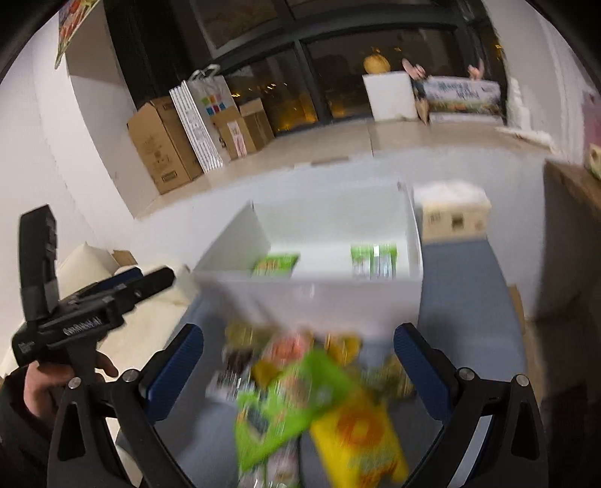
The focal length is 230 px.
[INFO] depth at the yellow packet at (357, 439): 154 mm
[INFO] nearer item, the white open box at (319, 297) vs the tissue box at (451, 216): The white open box
[INFO] point (219, 360) range from camera: 315 mm
